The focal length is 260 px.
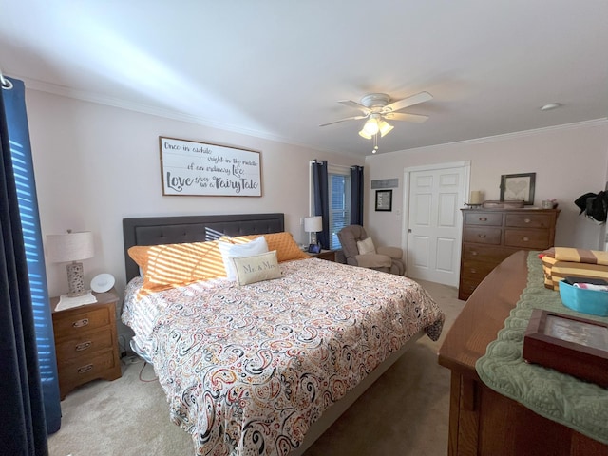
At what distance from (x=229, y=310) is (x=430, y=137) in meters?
3.59

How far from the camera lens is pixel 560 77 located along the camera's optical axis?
6.42 ft

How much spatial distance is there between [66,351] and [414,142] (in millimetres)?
4707

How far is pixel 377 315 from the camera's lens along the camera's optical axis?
5.60ft

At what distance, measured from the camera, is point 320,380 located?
4.16ft

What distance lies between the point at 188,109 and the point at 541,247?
4.28 m

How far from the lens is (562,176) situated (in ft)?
10.6

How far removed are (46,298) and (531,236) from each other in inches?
184

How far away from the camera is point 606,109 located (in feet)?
8.67

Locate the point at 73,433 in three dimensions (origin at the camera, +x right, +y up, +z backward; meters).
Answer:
(-1.45, -1.30, -1.62)

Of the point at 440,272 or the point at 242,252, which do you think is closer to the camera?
the point at 242,252

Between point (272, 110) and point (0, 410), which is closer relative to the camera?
point (0, 410)

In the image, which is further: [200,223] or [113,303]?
[200,223]

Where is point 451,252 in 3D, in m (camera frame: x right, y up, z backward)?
(2.44, -0.40, -4.27)

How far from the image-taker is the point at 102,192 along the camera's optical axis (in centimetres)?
233

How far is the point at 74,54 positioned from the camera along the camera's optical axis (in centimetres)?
165

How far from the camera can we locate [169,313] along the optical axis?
1674 millimetres

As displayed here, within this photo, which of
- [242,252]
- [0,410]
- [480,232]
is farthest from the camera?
[480,232]

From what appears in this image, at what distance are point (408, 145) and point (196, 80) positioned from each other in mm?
3458

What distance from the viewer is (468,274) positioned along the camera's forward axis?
3594 millimetres

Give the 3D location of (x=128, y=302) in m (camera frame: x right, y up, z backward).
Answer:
(-1.53, -0.65, -2.25)

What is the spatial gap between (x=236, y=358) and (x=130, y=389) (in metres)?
1.47

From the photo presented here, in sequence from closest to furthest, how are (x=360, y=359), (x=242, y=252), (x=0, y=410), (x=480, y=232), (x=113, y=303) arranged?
(x=0, y=410) → (x=360, y=359) → (x=113, y=303) → (x=242, y=252) → (x=480, y=232)
